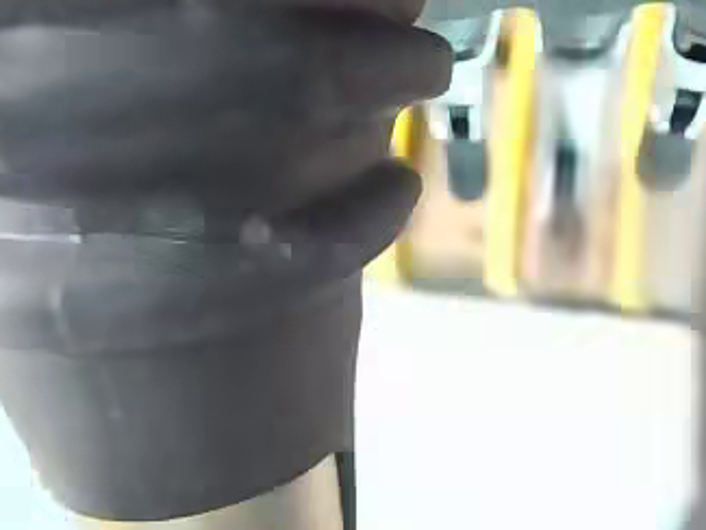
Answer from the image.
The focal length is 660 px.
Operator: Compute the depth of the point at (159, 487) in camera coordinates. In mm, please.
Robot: 70
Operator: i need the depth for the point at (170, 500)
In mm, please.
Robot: 71
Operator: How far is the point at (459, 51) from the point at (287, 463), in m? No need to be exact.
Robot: 0.10
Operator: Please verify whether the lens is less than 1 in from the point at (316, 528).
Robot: No
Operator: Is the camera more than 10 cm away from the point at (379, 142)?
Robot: No
